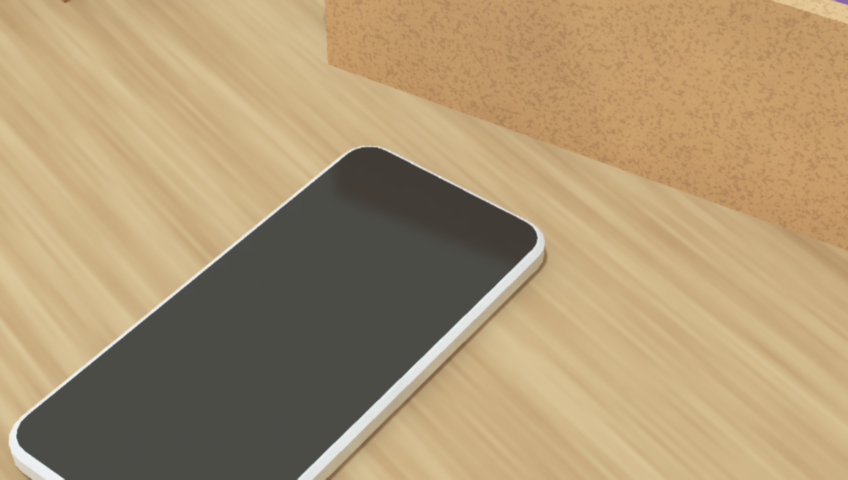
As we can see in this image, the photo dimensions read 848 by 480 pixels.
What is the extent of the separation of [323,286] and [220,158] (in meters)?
0.072

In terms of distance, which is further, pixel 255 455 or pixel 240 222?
pixel 240 222

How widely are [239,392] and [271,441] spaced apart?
0.018 meters

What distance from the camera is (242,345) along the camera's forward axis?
1.346 ft

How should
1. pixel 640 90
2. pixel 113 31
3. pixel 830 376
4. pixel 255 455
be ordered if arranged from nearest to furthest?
pixel 255 455 → pixel 830 376 → pixel 640 90 → pixel 113 31

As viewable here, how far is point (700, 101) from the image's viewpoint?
17.39 inches

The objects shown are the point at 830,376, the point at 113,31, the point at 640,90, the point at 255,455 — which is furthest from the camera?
the point at 113,31

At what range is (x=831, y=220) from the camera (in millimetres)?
444

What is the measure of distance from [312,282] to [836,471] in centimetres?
14.7

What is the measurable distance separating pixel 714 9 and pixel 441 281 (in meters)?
0.105

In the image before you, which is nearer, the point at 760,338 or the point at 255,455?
the point at 255,455

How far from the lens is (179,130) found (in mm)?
486

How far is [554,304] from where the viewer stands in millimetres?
433

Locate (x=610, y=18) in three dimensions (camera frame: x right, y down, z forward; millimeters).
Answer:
(53, -63, 439)

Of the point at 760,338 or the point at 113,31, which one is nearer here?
the point at 760,338

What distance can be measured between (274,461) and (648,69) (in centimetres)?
15.7

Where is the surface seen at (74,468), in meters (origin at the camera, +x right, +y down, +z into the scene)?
(-0.086, 0.056, 0.381)

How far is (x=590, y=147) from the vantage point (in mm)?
474

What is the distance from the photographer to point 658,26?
433mm

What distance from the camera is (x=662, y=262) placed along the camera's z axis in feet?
1.459

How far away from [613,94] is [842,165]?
69 mm

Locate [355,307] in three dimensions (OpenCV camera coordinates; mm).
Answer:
(-19, 18, 420)

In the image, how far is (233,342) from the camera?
0.411m
